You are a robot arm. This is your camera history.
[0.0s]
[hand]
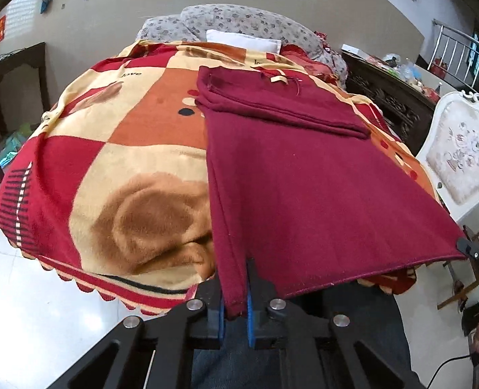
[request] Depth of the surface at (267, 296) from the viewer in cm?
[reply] It's about 8 cm away.
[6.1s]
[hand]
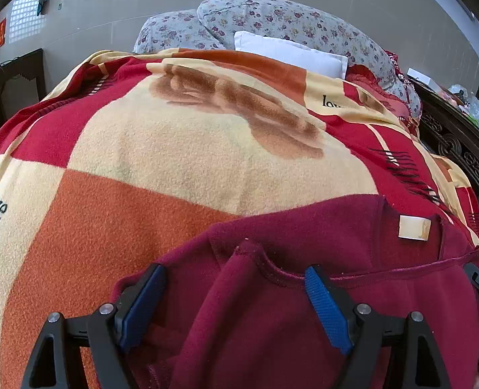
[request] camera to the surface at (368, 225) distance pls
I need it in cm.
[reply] That's 12 cm.
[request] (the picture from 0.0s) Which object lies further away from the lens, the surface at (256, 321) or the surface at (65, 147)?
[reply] The surface at (65, 147), it's more distant.
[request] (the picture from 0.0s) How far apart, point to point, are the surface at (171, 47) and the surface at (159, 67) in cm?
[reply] About 21 cm apart.
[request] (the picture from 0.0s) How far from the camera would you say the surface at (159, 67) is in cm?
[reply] That's 43 cm.
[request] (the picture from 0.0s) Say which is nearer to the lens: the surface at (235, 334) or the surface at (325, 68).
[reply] It's the surface at (235, 334).
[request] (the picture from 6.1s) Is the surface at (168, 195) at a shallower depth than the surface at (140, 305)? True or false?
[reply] false
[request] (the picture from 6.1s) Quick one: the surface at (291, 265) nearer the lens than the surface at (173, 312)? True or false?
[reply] false
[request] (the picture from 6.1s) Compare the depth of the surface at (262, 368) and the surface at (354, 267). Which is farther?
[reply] The surface at (354, 267) is farther.
